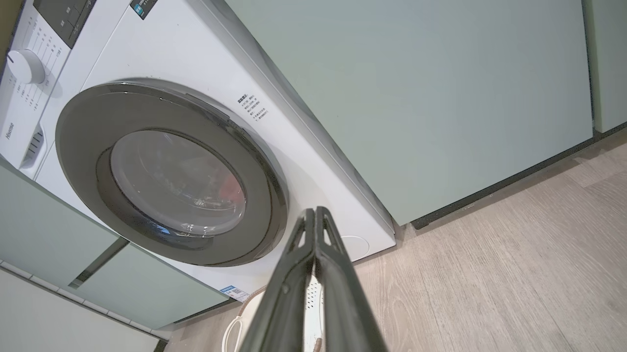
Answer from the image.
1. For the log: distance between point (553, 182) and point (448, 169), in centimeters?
25.9 centimeters
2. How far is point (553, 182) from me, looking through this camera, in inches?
19.9 inches
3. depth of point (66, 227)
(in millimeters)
628 millimeters
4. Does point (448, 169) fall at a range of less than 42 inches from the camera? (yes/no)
yes
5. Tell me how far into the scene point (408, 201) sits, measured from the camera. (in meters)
0.532 meters
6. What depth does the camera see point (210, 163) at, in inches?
19.9 inches
